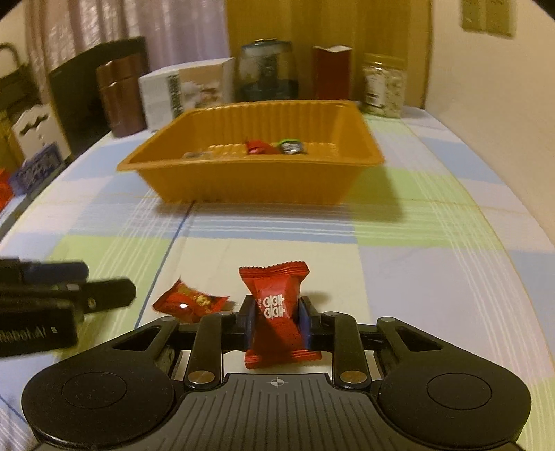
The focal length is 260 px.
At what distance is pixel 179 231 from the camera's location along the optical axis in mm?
253

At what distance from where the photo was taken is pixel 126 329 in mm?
172

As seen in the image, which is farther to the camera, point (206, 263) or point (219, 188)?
point (219, 188)

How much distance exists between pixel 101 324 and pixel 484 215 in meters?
0.419

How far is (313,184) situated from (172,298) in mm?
159

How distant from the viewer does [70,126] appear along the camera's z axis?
68.3cm

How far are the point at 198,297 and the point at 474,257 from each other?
24.8 cm

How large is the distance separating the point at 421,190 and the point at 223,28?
138.0 centimetres

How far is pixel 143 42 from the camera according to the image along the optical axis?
699mm

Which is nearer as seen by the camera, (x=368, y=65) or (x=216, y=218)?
(x=216, y=218)

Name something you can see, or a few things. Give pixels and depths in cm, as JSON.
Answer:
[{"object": "red candy packet", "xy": [276, 317], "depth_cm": 12.7}]

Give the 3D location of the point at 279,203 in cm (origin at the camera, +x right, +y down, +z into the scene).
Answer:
(0.2, -3.8, 27.2)

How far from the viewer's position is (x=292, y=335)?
127mm

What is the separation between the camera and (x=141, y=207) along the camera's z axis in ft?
0.956

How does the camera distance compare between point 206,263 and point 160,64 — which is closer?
point 206,263

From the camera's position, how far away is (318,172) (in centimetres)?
22.5

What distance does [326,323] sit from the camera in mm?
94

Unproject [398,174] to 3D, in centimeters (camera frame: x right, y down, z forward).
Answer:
(15.9, -8.5, 30.8)
